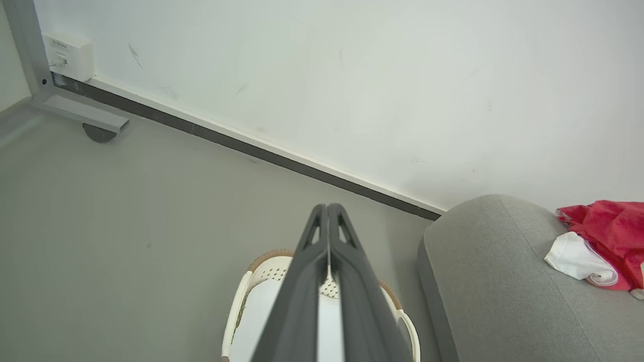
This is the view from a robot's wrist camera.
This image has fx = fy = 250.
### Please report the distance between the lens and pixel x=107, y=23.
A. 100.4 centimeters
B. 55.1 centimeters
B.

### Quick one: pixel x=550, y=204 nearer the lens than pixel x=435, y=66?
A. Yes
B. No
B.

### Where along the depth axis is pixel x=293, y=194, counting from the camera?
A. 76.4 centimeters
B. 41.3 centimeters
A.

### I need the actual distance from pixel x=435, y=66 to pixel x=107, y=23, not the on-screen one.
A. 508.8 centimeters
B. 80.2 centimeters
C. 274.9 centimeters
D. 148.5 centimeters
B.

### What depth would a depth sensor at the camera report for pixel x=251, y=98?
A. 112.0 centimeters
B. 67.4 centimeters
B.

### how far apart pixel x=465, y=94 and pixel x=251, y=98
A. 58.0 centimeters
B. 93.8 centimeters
A.

